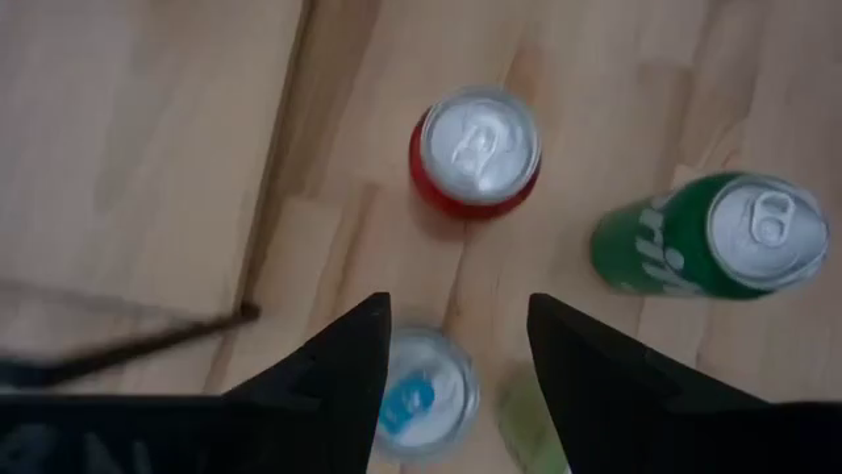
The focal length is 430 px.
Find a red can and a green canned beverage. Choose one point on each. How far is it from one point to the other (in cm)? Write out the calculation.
Red can: at (475, 144), depth ~ 19.0 cm
Green canned beverage: at (726, 238), depth ~ 18.9 cm
Offset in the image plane ~ 12.0 cm
Depth offset = 19.0 - 18.9 = 0.1 cm
Straight-line distance = sqrt(offset in the image plane**2 + depth offset**2) = sqrt(12.0**2 + 0.1**2) = 12.0 cm
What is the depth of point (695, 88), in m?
0.326
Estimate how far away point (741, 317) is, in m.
0.309
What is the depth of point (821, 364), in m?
0.308
